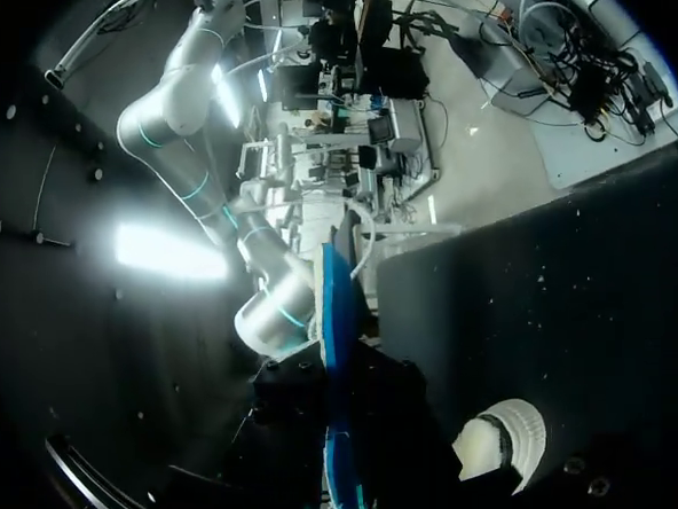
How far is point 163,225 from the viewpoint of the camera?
2719 millimetres

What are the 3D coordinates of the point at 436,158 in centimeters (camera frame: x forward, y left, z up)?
(160.0, -72.8, 71.7)

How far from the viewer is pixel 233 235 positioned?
53.7 centimetres

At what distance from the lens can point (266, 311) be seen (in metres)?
0.375

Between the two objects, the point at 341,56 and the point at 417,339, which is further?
the point at 341,56

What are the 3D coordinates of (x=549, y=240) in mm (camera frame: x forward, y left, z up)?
(124, -150, 11)

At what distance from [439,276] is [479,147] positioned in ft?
3.917

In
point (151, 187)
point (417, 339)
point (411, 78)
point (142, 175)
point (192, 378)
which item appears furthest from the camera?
point (192, 378)

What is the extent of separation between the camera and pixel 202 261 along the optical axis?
10.534 feet

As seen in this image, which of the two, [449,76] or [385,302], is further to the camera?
[449,76]

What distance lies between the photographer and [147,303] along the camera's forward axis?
2251 mm

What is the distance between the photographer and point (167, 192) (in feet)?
8.891

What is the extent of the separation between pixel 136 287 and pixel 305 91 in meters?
2.803

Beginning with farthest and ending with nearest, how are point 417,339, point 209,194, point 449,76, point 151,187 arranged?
point 151,187
point 449,76
point 209,194
point 417,339

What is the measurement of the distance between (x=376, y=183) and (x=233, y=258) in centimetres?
391.0

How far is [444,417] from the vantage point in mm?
263

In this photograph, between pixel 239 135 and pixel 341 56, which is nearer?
pixel 341 56

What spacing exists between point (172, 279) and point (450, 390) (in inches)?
155.16

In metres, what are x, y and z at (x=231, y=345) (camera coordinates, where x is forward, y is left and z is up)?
(5.104, 2.576, -2.178)

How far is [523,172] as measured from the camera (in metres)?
0.787

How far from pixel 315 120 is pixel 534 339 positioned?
6.229m

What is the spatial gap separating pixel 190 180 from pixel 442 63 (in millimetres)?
1824

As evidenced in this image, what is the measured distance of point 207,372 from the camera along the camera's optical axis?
151.46 inches
